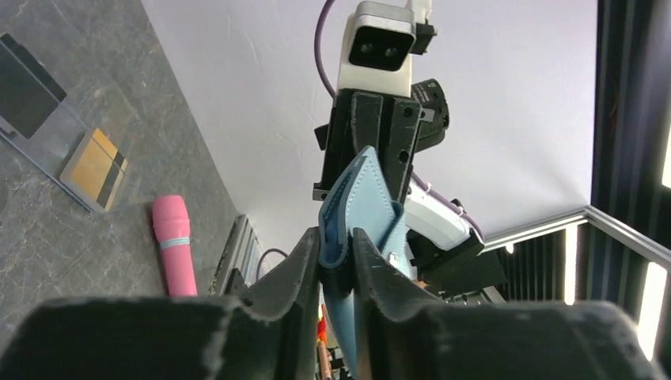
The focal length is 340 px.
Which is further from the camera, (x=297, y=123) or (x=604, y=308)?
(x=297, y=123)

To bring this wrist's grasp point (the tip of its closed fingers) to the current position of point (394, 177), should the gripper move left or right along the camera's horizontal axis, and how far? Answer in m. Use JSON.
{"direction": "right", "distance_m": 0.040}

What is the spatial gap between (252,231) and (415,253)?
18.71 inches

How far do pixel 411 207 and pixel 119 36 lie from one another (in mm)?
509

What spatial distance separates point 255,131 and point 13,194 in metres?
0.533

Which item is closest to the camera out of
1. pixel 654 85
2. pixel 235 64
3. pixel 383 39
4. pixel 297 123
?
pixel 383 39

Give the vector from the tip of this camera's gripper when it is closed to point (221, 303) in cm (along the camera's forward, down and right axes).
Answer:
(-11.6, -0.7, -1.0)

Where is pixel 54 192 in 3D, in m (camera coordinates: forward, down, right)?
(0.321, 0.001, -0.272)

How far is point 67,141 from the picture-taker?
1.157 feet

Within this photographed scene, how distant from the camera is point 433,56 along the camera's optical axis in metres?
0.749

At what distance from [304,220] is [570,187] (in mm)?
750

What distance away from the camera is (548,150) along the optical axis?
894 millimetres

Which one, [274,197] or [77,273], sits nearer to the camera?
[77,273]

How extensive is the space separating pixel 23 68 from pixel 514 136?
0.912m

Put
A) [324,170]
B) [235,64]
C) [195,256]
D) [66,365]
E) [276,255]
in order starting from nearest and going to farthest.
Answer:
[66,365]
[324,170]
[195,256]
[235,64]
[276,255]

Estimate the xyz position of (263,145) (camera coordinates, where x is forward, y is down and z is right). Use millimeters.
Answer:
(807, -109, -182)

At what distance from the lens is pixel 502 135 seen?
85.5 centimetres

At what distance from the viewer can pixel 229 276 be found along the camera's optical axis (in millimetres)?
663

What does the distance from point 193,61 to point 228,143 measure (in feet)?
0.611

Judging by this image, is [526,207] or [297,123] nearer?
[297,123]

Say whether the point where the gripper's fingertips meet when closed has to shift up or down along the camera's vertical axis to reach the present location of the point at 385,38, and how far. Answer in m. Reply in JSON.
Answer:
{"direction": "up", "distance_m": 0.124}

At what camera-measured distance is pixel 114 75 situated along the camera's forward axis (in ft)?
1.563

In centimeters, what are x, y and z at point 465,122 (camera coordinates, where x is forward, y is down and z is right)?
(82.6, -16.7, 30.0)

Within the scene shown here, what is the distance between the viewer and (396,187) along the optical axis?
0.242 meters

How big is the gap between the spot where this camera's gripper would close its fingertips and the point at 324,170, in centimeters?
14.2

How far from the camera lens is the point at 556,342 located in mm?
31

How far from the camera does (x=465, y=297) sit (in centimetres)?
92.6
